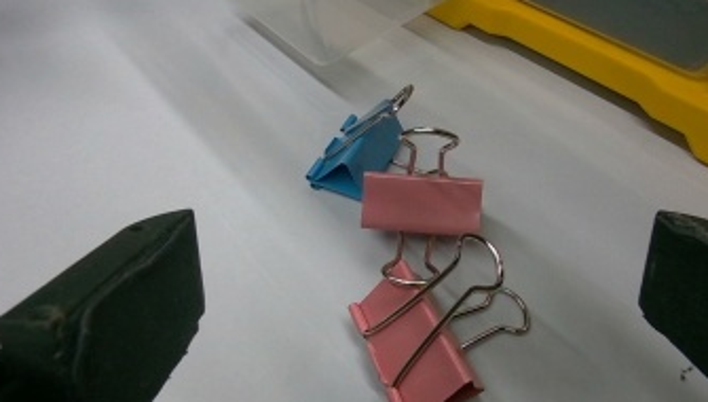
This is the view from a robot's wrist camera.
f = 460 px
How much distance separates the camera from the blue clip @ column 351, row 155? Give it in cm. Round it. It's roughly 18 cm from the lens.
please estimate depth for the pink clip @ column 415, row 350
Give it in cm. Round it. I'd estimate 13 cm.
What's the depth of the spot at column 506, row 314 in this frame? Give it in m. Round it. Close to 0.15 m.
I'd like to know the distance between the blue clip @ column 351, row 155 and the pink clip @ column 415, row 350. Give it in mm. Around 78 mm.
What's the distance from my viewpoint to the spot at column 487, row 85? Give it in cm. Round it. About 23 cm from the camera.
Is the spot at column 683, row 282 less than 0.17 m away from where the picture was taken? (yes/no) Yes.
